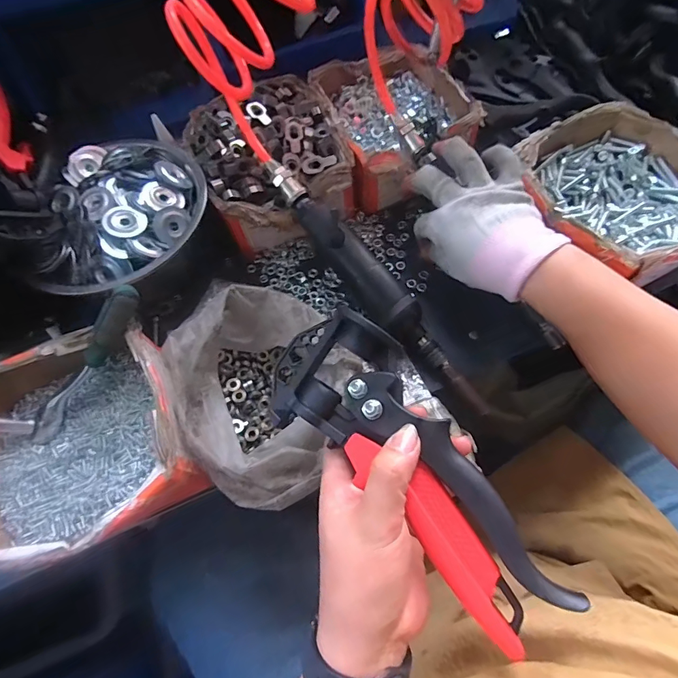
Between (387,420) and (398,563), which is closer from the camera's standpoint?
(398,563)

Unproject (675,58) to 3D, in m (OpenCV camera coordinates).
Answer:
(0.390, -0.326, 0.483)

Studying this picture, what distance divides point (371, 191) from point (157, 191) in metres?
0.206

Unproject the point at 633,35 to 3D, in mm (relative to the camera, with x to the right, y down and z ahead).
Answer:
(353, -363, 497)

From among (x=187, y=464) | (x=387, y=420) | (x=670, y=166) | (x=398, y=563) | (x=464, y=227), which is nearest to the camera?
(x=398, y=563)

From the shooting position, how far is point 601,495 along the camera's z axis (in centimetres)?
47.4

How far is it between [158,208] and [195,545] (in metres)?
0.327

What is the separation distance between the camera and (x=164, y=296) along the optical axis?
41.7 centimetres

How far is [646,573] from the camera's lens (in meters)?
0.407

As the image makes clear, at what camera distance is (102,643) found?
0.639 metres

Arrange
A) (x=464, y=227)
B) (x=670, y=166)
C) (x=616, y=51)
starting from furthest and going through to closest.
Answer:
(x=616, y=51)
(x=670, y=166)
(x=464, y=227)

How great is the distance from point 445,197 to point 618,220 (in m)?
0.168

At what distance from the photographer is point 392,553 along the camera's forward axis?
21.2cm

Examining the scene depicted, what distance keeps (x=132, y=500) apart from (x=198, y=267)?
0.794ft

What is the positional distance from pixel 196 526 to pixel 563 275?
0.403 m

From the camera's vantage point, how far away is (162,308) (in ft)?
1.363

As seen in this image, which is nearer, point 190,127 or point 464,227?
point 464,227

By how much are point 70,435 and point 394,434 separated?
269mm

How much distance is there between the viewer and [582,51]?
19.67 inches

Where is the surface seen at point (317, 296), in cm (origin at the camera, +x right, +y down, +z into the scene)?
(-2.1, -4.2, 41.5)

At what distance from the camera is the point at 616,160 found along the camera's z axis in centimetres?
41.0

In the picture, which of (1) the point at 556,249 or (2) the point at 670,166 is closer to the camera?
(1) the point at 556,249

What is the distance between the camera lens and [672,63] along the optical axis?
0.486 m
